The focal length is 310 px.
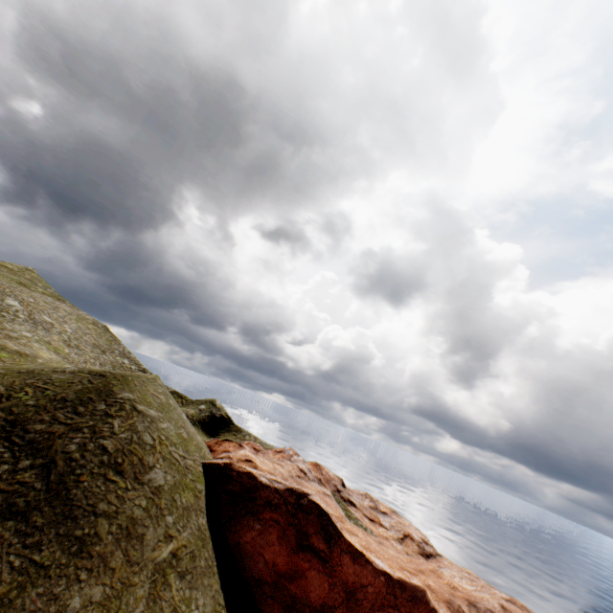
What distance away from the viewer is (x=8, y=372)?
80.1 ft

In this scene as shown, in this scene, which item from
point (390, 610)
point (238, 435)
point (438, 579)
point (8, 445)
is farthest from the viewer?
point (238, 435)

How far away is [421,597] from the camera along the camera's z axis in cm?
2492

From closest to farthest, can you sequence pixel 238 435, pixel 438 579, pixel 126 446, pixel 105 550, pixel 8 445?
1. pixel 105 550
2. pixel 8 445
3. pixel 126 446
4. pixel 438 579
5. pixel 238 435

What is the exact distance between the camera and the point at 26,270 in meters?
69.4

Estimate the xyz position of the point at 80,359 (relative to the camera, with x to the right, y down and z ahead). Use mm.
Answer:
(-32427, 7642, 44062)

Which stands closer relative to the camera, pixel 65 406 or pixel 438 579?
pixel 65 406

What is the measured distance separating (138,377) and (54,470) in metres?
10.5

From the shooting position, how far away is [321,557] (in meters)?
23.2

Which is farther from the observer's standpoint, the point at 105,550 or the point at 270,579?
the point at 270,579

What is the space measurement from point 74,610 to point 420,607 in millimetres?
24577

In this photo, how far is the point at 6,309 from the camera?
3950cm

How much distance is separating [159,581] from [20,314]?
132ft

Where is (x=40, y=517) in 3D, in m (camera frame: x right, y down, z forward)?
(-13.52, 10.75, 15.59)

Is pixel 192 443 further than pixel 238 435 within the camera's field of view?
No

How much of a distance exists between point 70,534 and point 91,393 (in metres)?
10.1

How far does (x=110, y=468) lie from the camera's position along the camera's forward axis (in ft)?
63.8

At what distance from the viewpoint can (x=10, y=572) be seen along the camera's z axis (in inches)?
532

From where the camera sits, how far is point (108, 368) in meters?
47.7

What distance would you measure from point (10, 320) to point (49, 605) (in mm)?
37149

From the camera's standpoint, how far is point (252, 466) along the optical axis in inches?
1095

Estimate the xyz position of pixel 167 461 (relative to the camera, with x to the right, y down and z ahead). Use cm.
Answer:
(-1031, 1144, 2267)

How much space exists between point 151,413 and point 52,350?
78.3 feet
